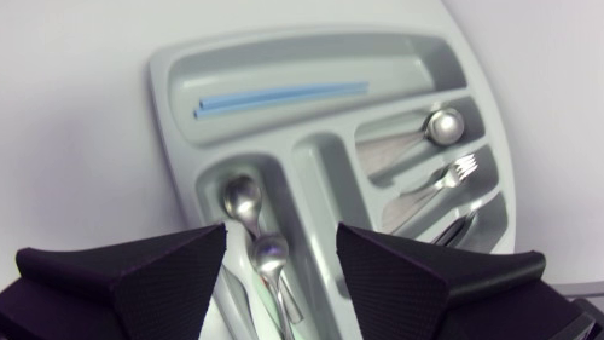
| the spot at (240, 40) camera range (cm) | 18 |
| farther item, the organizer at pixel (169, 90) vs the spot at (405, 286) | organizer at pixel (169, 90) |
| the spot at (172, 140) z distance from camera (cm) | 15 |
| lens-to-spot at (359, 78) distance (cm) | 28 |
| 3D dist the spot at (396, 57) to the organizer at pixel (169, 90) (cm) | 27 |
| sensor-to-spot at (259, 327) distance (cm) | 18 |
